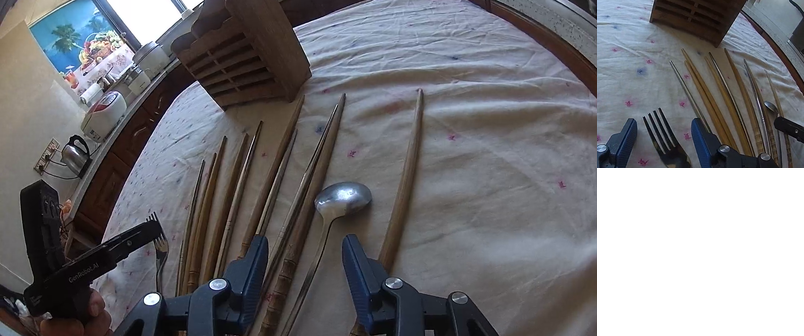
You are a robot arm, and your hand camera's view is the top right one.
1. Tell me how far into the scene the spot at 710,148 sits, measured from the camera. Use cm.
8.2
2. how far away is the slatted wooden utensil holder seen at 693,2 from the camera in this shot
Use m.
0.213
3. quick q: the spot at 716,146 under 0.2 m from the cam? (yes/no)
Yes
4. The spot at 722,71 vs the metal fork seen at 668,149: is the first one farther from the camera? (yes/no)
Yes
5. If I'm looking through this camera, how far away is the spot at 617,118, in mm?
109
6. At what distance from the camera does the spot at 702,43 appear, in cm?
26.0
